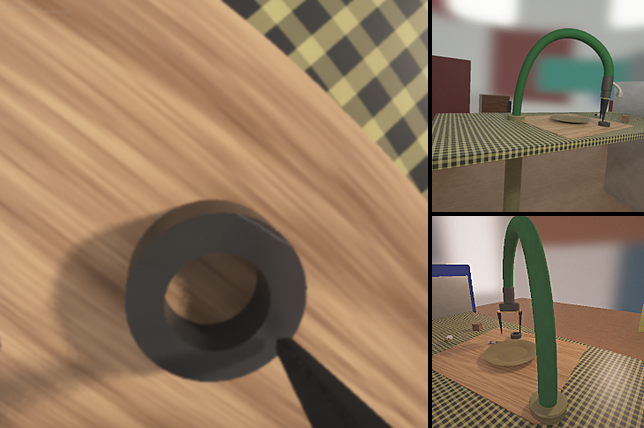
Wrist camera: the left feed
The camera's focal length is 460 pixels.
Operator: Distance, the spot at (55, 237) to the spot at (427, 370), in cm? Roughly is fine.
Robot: 16 centimetres
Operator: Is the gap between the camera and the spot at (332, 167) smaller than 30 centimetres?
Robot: Yes
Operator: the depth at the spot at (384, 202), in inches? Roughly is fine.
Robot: 6 inches
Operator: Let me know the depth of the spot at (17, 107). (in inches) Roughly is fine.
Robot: 5 inches
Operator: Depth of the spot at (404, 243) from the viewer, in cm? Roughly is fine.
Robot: 16 centimetres
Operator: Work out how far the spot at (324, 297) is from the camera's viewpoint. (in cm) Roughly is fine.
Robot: 16 centimetres
